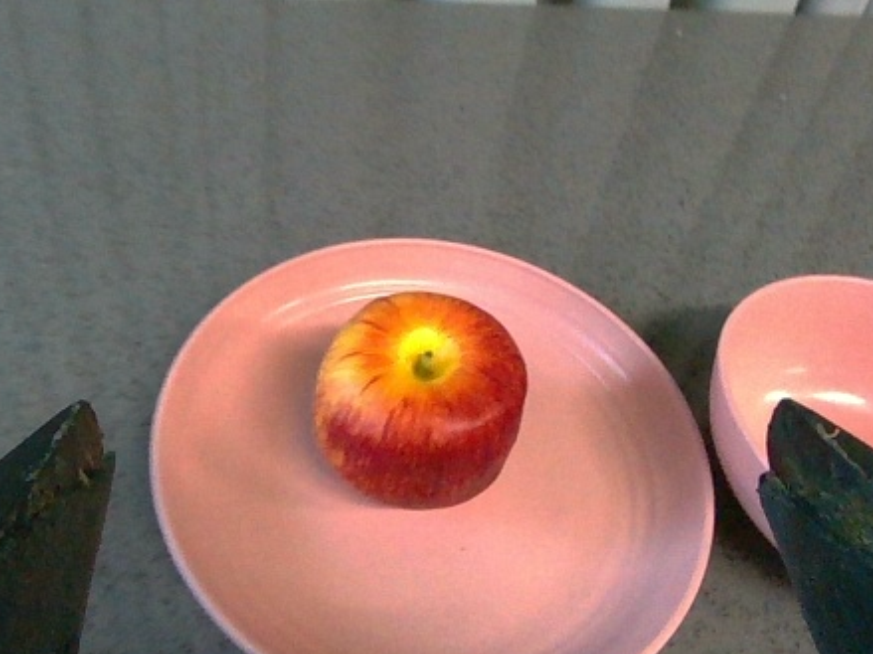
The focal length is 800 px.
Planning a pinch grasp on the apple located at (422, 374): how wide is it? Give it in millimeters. 66 mm
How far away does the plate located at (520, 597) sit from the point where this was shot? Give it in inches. 10.3 in
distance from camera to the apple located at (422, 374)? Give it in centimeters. 24.9 cm
